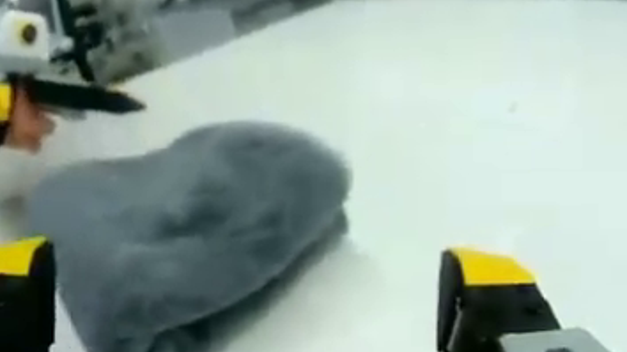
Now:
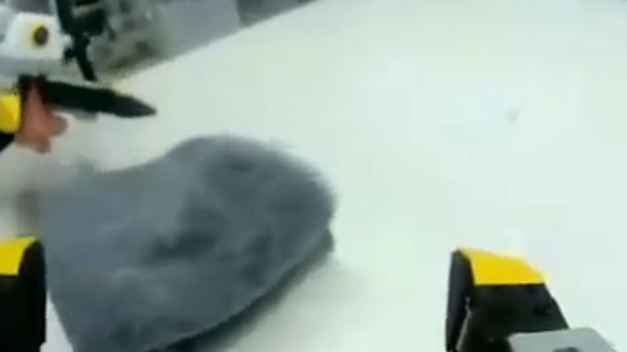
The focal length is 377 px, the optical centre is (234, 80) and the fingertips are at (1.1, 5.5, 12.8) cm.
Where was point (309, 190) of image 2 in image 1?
[321, 166]
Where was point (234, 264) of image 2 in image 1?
[246, 240]
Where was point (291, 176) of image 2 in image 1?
[303, 151]
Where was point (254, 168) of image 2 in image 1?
[264, 147]
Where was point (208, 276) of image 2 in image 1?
[219, 253]
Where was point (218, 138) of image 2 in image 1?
[225, 125]
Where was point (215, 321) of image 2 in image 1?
[230, 299]
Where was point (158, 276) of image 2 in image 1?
[167, 253]
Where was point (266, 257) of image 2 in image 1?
[280, 234]
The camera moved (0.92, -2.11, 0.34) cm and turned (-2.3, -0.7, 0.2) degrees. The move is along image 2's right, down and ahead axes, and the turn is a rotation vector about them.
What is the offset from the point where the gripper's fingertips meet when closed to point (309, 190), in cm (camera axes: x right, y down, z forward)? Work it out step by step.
Match in image 1: (321, 166)
Lens distortion: small
With the camera's turn undone = (321, 166) rotated by (2.3, 0.7, -0.2) degrees = (325, 150)
Disparity in y = 150 - 190 = -40 px
Pixels from centre = 150 - 80 = 70 px
Depth = (focal length * move down - pixels from centre * move ahead) / disparity = (377 * (-2.11) - 70 * 0.34) / (-40) = (-795.47 - 23.8) / (-40) = -819.27 / (-40) = 20.5 cm
Right of the camera ≈ 4.2 cm
Down from the camera ≈ 6.2 cm
From the fingertips = (right, down, depth) - fingertips = (4.2, 6.2, 20.5) - (1.1, 5.5, 12.8) = (3.1, 0.7, 7.7) cm
Would the fingertips close on that exact spot? no
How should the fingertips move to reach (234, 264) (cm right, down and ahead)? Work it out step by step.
Match in image 1: (246, 240)
Lens distortion: too large to triangulate
Depth by eye ≈ 17.5 cm
Right of the camera ≈ 0.0 cm
Down from the camera ≈ 9.3 cm
From the fingertips = (right, down, depth) - fingertips = (0.0, 9.3, 17.5) - (1.1, 5.5, 12.8) = (-1.1, 3.8, 4.7) cm
Would the fingertips close on that exact spot? no
